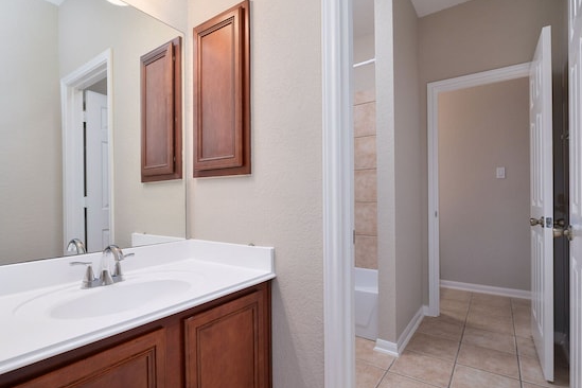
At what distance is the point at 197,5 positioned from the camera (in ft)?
5.17

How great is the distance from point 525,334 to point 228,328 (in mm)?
2385

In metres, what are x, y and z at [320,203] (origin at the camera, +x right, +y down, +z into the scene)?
(0.11, 0.04, 1.16)

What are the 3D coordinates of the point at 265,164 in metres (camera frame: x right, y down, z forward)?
(-0.11, -0.12, 1.31)

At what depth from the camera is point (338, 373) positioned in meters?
1.13

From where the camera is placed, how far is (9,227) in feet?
3.35

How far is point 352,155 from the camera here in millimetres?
1200

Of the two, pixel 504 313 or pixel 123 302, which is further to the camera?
pixel 504 313

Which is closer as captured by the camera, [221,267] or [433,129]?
[221,267]

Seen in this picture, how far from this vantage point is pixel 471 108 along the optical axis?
133 inches

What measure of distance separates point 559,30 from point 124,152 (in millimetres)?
2917

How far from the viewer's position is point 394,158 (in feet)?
6.72

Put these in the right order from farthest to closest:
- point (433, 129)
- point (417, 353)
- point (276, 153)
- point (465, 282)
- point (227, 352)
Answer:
point (465, 282)
point (433, 129)
point (417, 353)
point (276, 153)
point (227, 352)

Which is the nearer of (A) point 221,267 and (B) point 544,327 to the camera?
(A) point 221,267

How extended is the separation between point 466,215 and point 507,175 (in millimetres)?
558

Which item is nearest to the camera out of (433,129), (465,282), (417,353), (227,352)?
(227,352)

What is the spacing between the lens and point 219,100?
4.71 feet

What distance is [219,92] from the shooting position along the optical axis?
1.44m

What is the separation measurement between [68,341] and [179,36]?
146cm

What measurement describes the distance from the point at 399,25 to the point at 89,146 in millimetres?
2124

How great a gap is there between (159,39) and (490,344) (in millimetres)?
2805

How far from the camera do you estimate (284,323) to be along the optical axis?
1.25 meters

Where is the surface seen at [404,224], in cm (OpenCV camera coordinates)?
(82, 22, 221)
